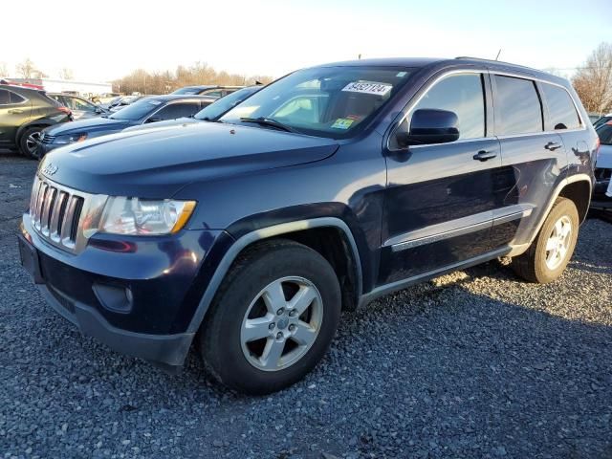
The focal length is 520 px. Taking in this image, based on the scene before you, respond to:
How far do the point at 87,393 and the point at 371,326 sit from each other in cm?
184

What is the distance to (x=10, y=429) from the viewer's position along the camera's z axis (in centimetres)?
236

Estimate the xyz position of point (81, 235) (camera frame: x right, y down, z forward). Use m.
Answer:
(-1.03, 0.03, 2.38)

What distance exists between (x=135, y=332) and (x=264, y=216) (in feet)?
2.58

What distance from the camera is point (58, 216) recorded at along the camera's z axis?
2.57 m

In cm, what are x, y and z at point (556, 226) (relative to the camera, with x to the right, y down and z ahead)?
(218, -3, 449)

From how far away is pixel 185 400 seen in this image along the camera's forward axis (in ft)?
8.82

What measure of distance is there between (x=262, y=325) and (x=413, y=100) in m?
1.65

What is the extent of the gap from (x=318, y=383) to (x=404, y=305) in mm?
1296

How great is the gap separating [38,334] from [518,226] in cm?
345

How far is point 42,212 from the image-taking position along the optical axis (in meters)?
2.76

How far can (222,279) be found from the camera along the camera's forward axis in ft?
7.89

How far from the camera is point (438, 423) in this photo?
2.59 metres

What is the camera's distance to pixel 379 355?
3213mm

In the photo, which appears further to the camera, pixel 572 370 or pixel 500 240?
pixel 500 240

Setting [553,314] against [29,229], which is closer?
[29,229]

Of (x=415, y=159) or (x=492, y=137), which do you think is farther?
(x=492, y=137)

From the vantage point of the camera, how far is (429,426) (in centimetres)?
257

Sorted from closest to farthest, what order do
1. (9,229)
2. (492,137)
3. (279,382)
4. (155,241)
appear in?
(155,241)
(279,382)
(492,137)
(9,229)

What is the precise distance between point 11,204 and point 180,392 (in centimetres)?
532

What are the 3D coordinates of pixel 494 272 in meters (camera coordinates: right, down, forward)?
(1.77, 0.40, 4.84)

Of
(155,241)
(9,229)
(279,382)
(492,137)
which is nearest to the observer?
(155,241)

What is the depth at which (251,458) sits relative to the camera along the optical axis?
2287 millimetres
